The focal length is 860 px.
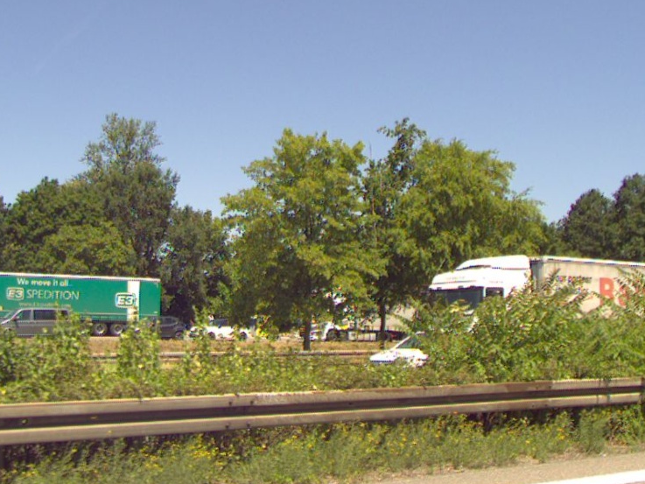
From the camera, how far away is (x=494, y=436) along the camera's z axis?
888cm

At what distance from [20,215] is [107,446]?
73.8 m

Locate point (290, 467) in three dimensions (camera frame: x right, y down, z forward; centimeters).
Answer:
(-28, 184, 729)

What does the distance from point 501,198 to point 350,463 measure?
35868mm

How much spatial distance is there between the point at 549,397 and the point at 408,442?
2.43 meters

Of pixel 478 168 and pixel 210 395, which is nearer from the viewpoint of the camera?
pixel 210 395

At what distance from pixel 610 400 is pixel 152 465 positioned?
666 centimetres

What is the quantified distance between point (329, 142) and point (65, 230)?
30645 millimetres

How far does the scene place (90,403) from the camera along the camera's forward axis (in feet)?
21.0

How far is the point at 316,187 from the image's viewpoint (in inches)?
1509

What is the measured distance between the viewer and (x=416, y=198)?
42.3 meters

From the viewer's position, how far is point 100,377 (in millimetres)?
7531

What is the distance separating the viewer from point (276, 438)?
754 centimetres

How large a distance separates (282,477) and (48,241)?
60.1m

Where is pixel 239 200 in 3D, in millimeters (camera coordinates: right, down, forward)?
(-3904, -1833, 39749)

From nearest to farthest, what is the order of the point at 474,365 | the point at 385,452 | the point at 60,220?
the point at 385,452
the point at 474,365
the point at 60,220

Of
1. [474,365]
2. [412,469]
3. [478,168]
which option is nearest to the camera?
[412,469]

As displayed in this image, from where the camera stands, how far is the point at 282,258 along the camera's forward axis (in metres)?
40.3

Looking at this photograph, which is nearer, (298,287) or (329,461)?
(329,461)

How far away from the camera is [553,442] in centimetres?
973

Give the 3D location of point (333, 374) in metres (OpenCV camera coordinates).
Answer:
(0.09, 1.20, 8.15)

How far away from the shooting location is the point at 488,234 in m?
42.9

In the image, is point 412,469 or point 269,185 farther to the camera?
point 269,185
